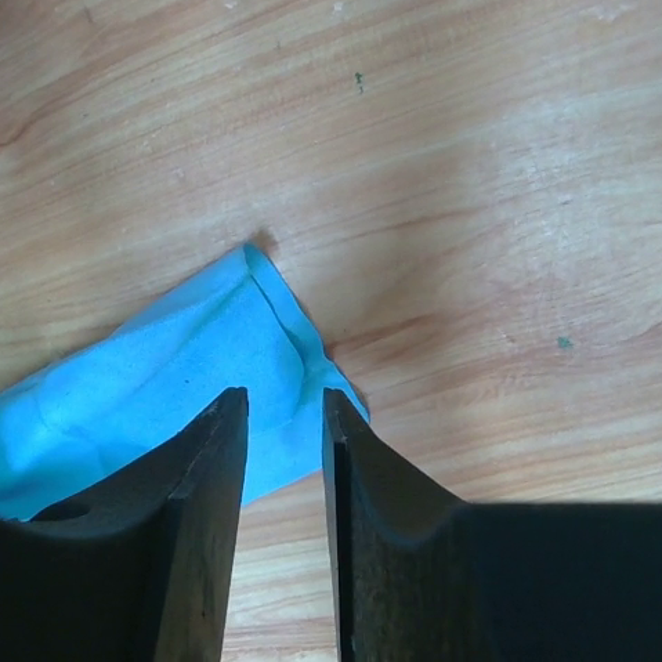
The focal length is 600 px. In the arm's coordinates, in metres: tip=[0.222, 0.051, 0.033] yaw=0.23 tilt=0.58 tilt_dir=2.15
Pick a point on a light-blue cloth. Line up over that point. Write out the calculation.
Light-blue cloth: pixel (224, 336)
Where the gripper would land: (301, 375)
Gap right in the image ≈ -0.021 m
Gap up in the image ≈ 0.011 m
Image right, in the arm's axes = (cos(yaw), sin(yaw)) = (cos(0.23), sin(0.23)) = (0.974, 0.228)
Image up, in the arm's axes = (-sin(yaw), cos(yaw)) = (-0.228, 0.974)
Move = gap right * image right + gap up * image up = -0.021 * (0.974, 0.228) + 0.011 * (-0.228, 0.974) = (-0.023, 0.006) m
Goal = tip + move = (0.222, 0.051) + (-0.023, 0.006) = (0.199, 0.057) m
Length of the move = sqrt((-0.023)^2 + 0.006^2) = 0.024 m
Lined up before moving (within 0.02 m)? 0.024 >= 0.02, so no
